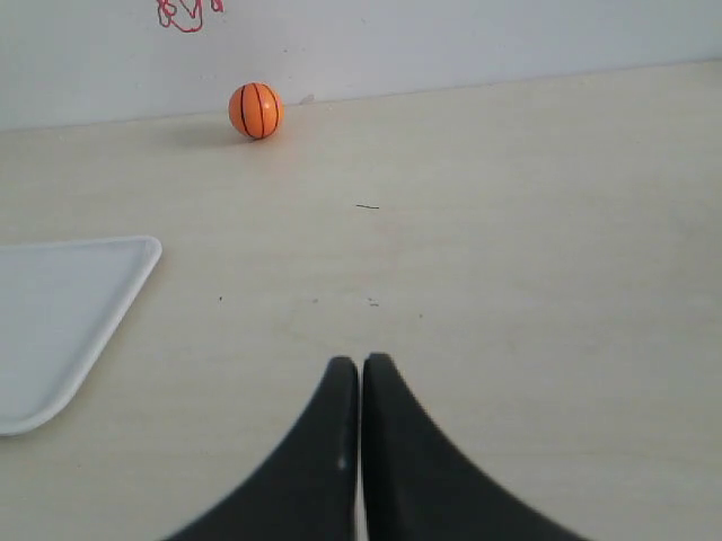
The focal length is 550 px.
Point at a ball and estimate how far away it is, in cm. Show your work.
Position in the image: (256, 111)
Endpoints: (230, 97), (279, 122)
Size in the image = √((279 − 230)² + (122 − 97)²) = 55 px
True size ≈ 6.0 cm
Depth = focal length × true size / size in the image = 550 × 6.0 / 55 = 60.0 cm
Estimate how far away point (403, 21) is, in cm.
62.4
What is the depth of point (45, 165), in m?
0.672
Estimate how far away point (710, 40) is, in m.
0.596
